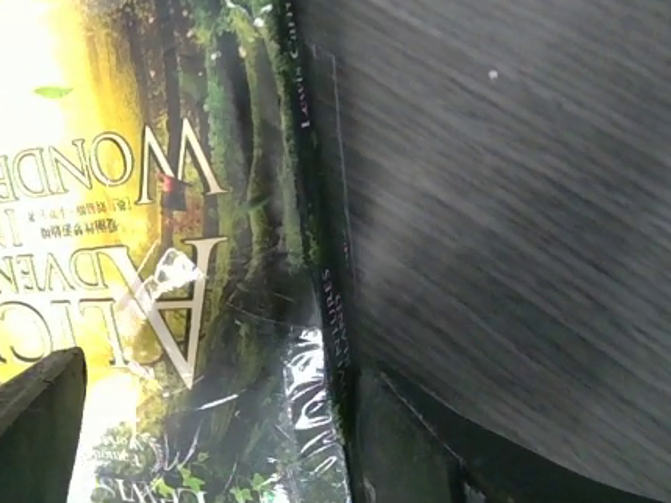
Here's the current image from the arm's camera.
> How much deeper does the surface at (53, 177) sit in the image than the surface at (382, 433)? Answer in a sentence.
Taking the surface at (382, 433) as the reference, the surface at (53, 177) is farther away by 26 millimetres.
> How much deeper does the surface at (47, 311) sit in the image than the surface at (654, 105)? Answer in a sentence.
Taking the surface at (654, 105) as the reference, the surface at (47, 311) is farther away by 37 millimetres.
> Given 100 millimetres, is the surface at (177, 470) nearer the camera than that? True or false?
False.
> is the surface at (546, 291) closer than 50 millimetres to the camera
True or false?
False.
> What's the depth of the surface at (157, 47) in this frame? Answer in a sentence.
From the viewpoint of this photo, the surface at (157, 47) is 134 millimetres away.
